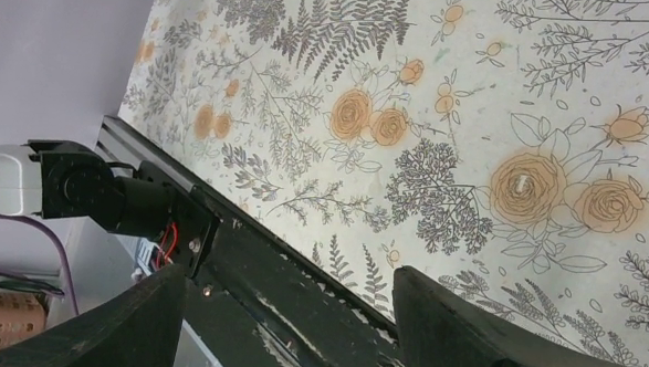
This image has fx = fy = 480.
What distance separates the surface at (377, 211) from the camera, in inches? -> 13.2 inches
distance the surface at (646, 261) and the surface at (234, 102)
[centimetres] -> 37.4 centimetres
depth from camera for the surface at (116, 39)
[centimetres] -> 72.3 centimetres
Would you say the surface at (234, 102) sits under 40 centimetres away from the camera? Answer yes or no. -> No
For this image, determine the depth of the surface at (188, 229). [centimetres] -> 48.8 centimetres
